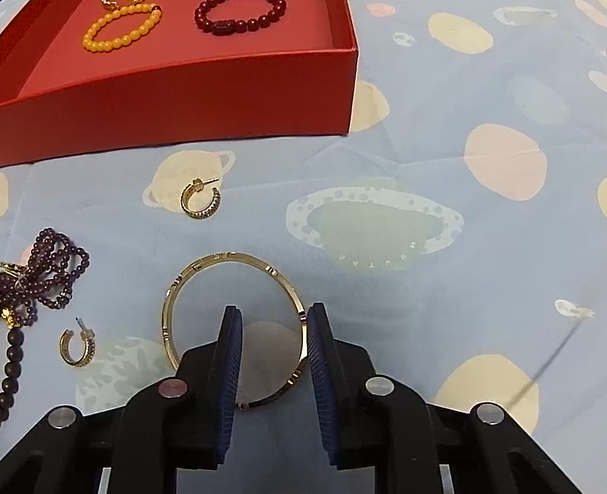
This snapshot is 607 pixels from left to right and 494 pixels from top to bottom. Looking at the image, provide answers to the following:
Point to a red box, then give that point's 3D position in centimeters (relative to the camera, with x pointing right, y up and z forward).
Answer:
(165, 102), at (-5.9, 6.2, 14.2)

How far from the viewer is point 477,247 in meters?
0.144

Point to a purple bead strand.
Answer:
(52, 268)

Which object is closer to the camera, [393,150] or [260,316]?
[260,316]

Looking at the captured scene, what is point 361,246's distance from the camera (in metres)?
0.146

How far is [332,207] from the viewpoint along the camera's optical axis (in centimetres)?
15.4

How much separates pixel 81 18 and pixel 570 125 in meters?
0.393

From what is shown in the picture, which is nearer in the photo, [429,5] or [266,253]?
[266,253]

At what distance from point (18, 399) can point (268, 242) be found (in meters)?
0.143

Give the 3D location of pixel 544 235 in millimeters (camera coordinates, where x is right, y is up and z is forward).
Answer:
(112, 4, 144)

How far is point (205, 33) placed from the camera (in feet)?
0.683

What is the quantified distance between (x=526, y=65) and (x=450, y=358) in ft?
0.638

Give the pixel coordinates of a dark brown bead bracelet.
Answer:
(8, 374)

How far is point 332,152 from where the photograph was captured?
16.5cm

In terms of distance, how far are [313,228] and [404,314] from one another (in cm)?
5.0

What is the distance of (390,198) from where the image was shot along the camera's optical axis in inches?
6.07

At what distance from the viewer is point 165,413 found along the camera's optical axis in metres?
0.067

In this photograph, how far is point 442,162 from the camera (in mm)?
161

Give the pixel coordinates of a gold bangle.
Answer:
[167, 315]

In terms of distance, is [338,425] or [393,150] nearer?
[338,425]

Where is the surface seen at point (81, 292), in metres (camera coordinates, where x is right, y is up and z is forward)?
(-0.100, -0.022, 0.144)

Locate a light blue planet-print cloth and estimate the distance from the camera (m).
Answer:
(507, 184), 0.154 m
